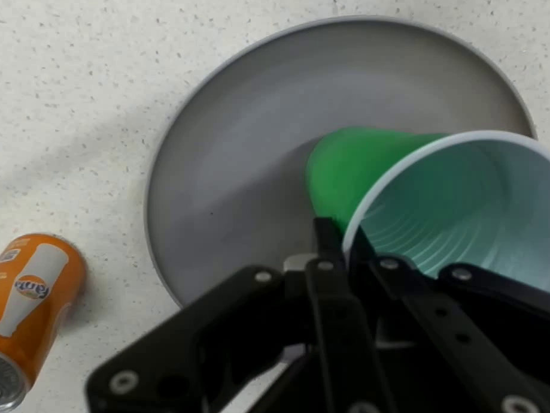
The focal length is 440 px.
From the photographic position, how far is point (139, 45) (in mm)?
248

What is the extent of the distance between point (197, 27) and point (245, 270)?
0.574ft

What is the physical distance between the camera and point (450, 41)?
0.248m

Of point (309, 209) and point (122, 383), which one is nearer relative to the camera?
point (122, 383)

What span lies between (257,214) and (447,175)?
0.133m

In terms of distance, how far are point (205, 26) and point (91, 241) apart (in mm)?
169

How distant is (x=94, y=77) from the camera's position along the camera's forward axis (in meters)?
0.254

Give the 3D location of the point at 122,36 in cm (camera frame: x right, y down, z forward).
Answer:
(-8.7, -9.7, 24.5)

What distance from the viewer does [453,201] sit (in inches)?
8.51

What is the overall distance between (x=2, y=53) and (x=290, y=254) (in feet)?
0.732

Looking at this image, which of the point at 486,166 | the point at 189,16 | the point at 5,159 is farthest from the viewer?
the point at 5,159

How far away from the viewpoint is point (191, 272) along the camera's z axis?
31.9 centimetres

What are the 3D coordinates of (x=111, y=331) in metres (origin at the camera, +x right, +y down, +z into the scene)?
(-0.132, 0.101, 0.350)

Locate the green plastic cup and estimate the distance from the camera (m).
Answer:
(442,211), 0.223 m

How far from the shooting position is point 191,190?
29.1 centimetres

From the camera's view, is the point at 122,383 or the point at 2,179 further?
the point at 2,179

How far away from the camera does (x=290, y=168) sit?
11.47 inches

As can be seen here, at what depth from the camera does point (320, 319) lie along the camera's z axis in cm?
9.4
